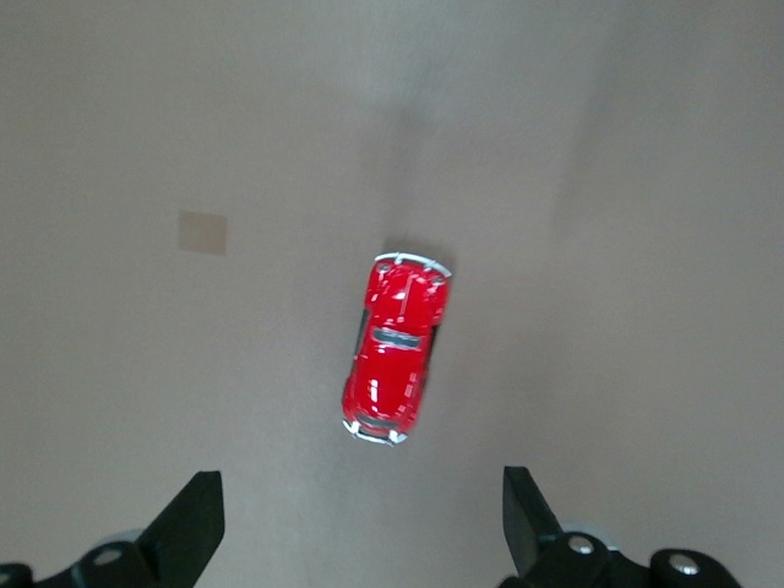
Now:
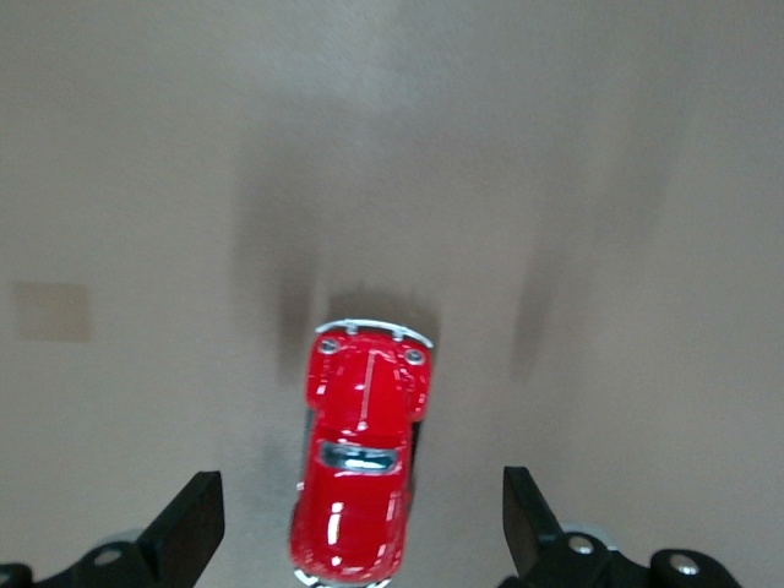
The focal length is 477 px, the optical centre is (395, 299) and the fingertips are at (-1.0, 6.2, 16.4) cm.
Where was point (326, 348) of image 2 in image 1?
[380, 270]
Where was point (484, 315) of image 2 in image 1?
[488, 259]
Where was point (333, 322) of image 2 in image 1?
[387, 254]
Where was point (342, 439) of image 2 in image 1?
[386, 327]
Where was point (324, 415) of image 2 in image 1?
[375, 313]
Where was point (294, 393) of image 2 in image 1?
[355, 303]
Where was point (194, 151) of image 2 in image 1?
[306, 134]
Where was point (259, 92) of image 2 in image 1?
[352, 100]
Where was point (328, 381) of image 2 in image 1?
[380, 292]
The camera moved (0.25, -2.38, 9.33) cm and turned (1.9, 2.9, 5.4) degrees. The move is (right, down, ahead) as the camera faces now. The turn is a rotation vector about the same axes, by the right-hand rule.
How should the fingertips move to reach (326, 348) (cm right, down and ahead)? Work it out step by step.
Same point in image 1: (380, 270)
Lens distortion: small
Corrected for the turn = (380, 270) rotated by (-1.9, -2.9, -5.4) degrees = (354, 288)
Shift in y = 288 - 348 = -60 px
Pixels from centre = 288 - 299 = -11 px
Depth = (focal length · move down - pixels from centre · move ahead) / shift = (477 · (-2.38) - (-11) · 9.33) / (-60) = (-1135.26 - (-102.63)) / (-60) = -1032.63 / (-60) = 17.2 cm
Right of the camera = (x - centre x) · depth / focal length = (326 - 395) · 17.2 / 477 = -2.5 cm
Down from the camera = (y - centre y) · depth / focal length = (348 - 299) · 17.2 / 477 = 1.8 cm
From the fingertips = (right, down, depth) - fingertips = (-2.5, 1.8, 17.2) - (-1.0, 6.2, 16.4) = (-1.5, -4.4, 0.8) cm
If I closed now, would that point be between the fingertips? no
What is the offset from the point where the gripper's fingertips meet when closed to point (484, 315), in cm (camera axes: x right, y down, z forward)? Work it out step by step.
Same point in image 1: (488, 259)
Lens distortion: small
Corrected for the turn = (488, 259) rotated by (-1.9, -2.9, -5.4) degrees = (460, 268)
Shift in y = 268 - 315 = -47 px
Pixels from centre = 268 - 299 = -31 px
Depth = (focal length · move down - pixels from centre · move ahead) / shift = (477 · (-2.38) - (-31) · 9.33) / (-47) = (-1135.26 - (-289.23)) / (-47) = -846.03 / (-47) = 18.0 cm
Right of the camera = (x - centre x) · depth / focal length = (484 - 395) · 18.0 / 477 = 3.4 cm
Down from the camera = (y - centre y) · depth / focal length = (315 - 299) · 18.0 / 477 = 0.6 cm
From the fingertips = (right, down, depth) - fingertips = (3.4, 0.6, 18.0) - (-1.0, 6.2, 16.4) = (4.4, -5.6, 1.6) cm
If I closed now, would that point be between the fingertips? no
